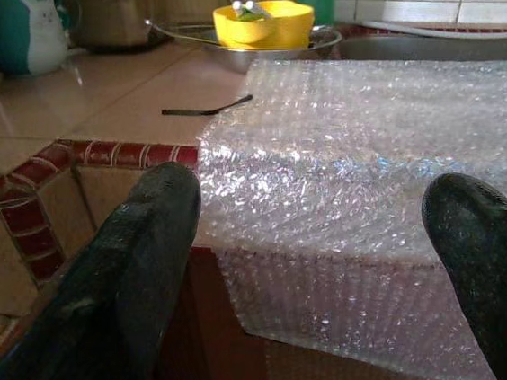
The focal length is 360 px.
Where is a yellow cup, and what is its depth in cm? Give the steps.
Pixel: (286, 31)
Edge pixels: (215, 24), (312, 24)
Size in the image = 312 - 215 = 97 px
Real size ≈ 10.2 cm
Depth = focal length × real size / size in the image = 360 × 10.2 / 97 = 37.9 cm
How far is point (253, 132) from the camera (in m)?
0.230
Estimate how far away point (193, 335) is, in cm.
38.5
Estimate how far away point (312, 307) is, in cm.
28.3
